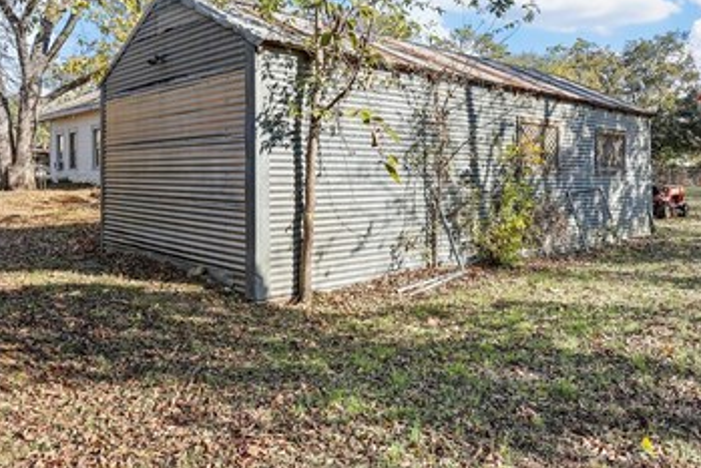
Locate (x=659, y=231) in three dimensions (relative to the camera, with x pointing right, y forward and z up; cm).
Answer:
(774, 1508, 11)

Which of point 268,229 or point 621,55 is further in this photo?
point 621,55

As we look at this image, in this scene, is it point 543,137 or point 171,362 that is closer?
point 171,362

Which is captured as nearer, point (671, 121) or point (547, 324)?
point (547, 324)

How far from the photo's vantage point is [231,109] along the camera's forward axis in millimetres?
7542

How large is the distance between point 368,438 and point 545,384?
1713 millimetres

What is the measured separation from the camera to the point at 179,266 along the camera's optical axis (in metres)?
8.75

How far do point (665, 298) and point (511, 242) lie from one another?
101 inches

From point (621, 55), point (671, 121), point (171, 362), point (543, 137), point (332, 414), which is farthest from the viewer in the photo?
point (621, 55)

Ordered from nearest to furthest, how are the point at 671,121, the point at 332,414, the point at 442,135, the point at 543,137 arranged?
1. the point at 332,414
2. the point at 442,135
3. the point at 543,137
4. the point at 671,121

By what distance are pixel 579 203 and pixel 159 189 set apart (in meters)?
8.22

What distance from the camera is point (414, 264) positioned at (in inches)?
367

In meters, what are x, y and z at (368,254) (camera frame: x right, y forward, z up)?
(0.26, 8.62, -0.25)

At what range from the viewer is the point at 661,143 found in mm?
22379

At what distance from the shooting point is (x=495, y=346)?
232 inches

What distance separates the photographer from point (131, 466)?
3571 mm

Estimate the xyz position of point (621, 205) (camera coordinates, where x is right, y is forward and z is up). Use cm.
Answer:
(619, 1369, 69)

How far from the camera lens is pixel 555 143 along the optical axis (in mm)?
11595

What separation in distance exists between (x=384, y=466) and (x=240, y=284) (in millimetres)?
4485

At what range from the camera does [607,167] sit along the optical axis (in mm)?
13191

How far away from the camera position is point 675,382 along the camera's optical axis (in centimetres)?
497

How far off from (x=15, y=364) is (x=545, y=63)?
39080 mm

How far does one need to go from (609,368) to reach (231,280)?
4569 millimetres
